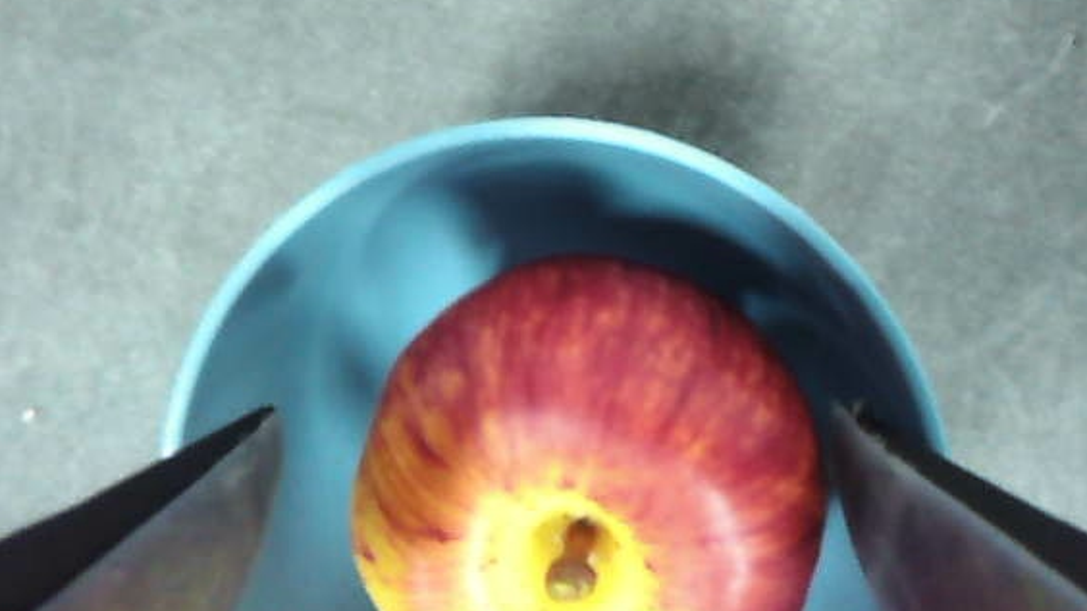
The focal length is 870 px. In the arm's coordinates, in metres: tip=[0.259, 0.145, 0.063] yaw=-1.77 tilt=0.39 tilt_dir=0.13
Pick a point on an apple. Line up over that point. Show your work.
Apple: pixel (588, 484)
Where the gripper would land: (565, 429)
Offset right in the image ≈ 0.006 m
Offset up in the image ≈ -0.005 m
Image right, in the arm's axes = (cos(yaw), sin(yaw)) = (cos(-1.77), sin(-1.77)) = (-0.198, -0.980)
Image up, in the arm's axes = (-sin(yaw), cos(yaw)) = (0.980, -0.198)
Move = offset right × image right + offset up × image up = 0.006 × (-0.198, -0.980) + (-0.005) × (0.980, -0.198) = (-0.006, -0.005) m
Target = tip + move = (0.259, 0.145) + (-0.006, -0.005) = (0.253, 0.140) m
Length of the move = √((-0.006)² + (-0.005)²) = 0.008 m
Lined up before the move (within 0.02 m)? 0.008 < 0.02, so yes
